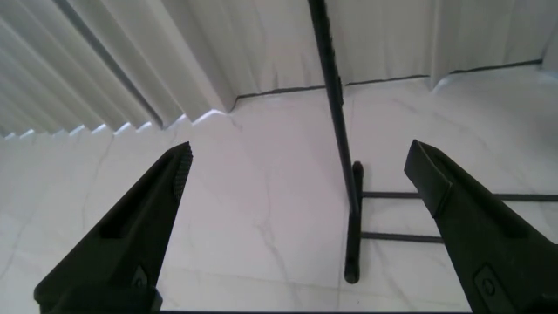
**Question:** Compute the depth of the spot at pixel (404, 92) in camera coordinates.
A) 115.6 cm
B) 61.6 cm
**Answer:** A

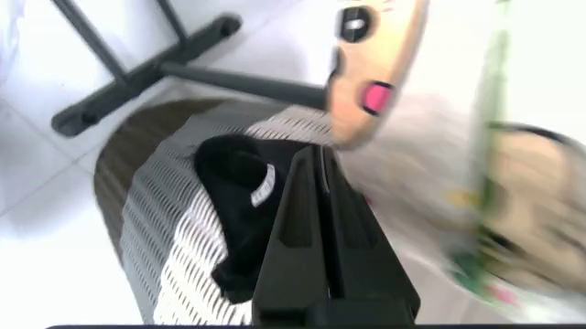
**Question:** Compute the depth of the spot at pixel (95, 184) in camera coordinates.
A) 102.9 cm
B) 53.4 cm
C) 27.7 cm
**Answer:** B

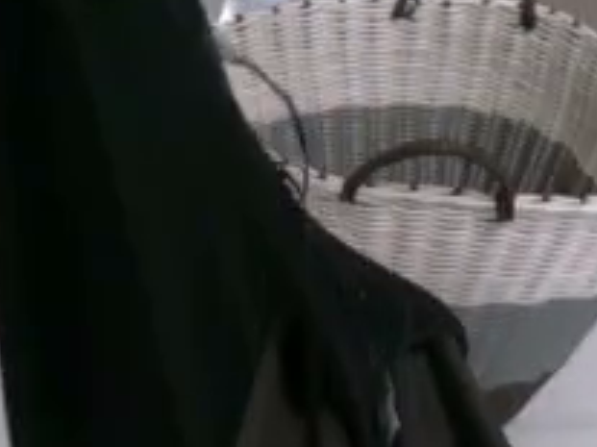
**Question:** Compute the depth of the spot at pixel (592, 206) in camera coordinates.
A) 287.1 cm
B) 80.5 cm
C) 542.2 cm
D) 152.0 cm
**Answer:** B

